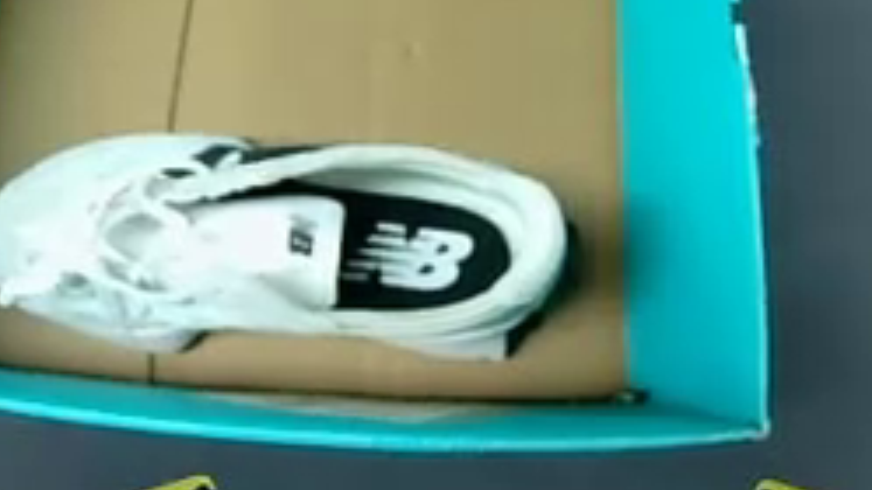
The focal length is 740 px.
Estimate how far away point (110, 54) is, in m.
0.383
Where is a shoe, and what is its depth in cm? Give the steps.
Location: (159, 239)
Endpoints: (270, 331), (276, 153)
Size in the image = √((276 - 270)² + (331 - 153)²) = 178 px
True size ≈ 7.6 cm
Distance = focal length · true size / size in the image = 740 · 7.6 / 178 = 31.6 cm
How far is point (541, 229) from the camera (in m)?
0.297
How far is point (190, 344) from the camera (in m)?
0.358
